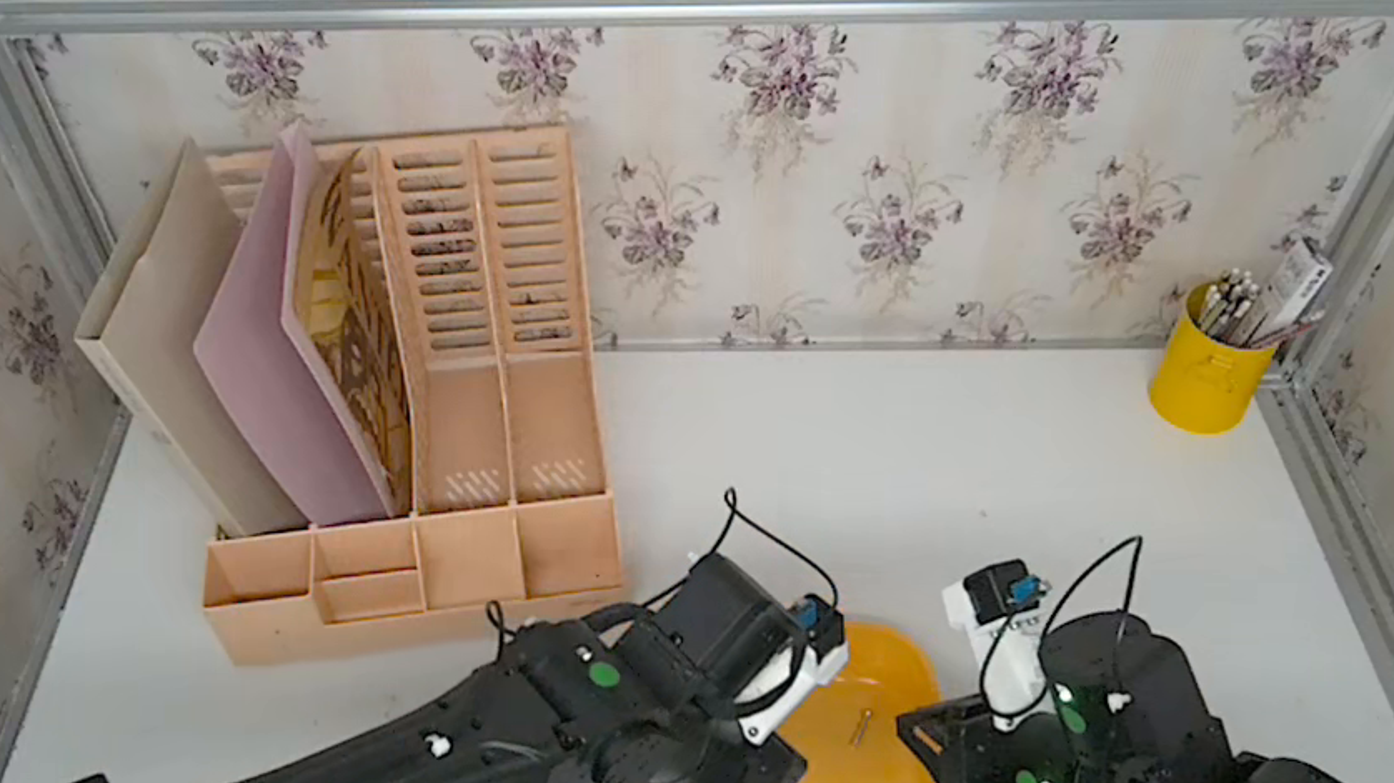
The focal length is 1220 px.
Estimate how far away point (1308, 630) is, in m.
1.054
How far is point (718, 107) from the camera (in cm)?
107.8
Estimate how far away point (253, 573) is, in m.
0.968
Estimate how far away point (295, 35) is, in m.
1.025
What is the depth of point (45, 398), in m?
1.112
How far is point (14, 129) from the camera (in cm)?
101.9
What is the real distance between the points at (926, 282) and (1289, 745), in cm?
53.4
